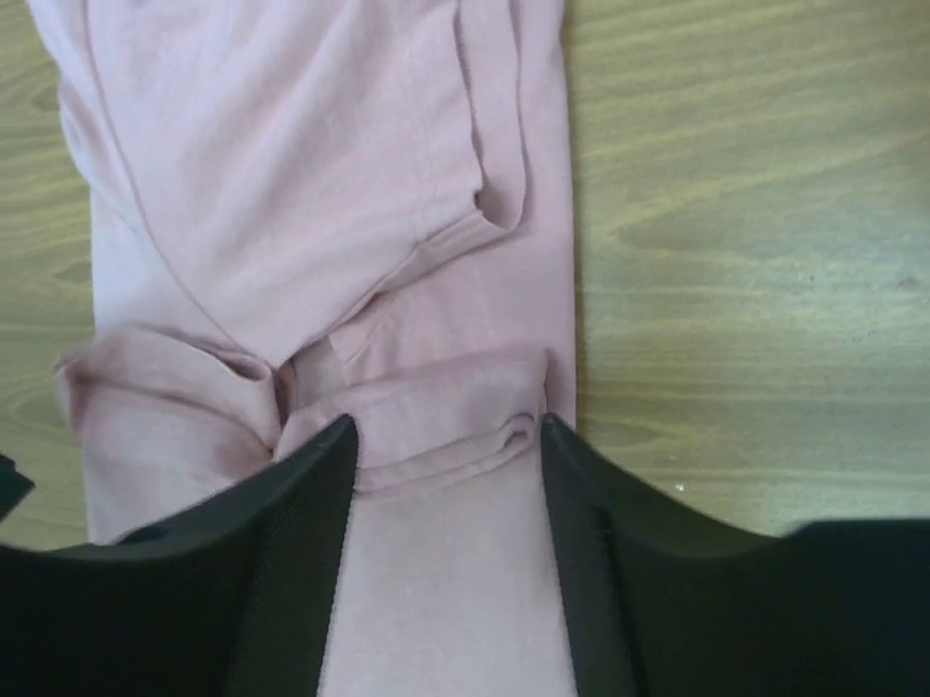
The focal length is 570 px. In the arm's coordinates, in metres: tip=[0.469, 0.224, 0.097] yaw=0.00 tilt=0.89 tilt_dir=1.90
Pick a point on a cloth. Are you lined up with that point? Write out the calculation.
Cloth: pixel (330, 182)
Where the gripper would land if lowered straight down: (516, 397)
Offset right in the image: about -0.077 m
Offset up in the image: about 0.086 m
Image right, in the arm's axes = (cos(yaw), sin(yaw)) = (cos(0.00), sin(0.00)) = (1.000, 0.000)
Image up, in the arm's axes = (-sin(yaw), cos(yaw)) = (0.000, 1.000)
Move = offset right * image right + offset up * image up = -0.077 * (1.000, 0.000) + 0.086 * (0.000, 1.000) = (-0.077, 0.086) m
New position = tip + move = (0.469, 0.224) + (-0.077, 0.086) = (0.392, 0.310) m
Length of the move = sqrt((-0.077)^2 + 0.086^2) = 0.115 m
Lined up (within 0.02 m)? 0.115 >= 0.02, so no
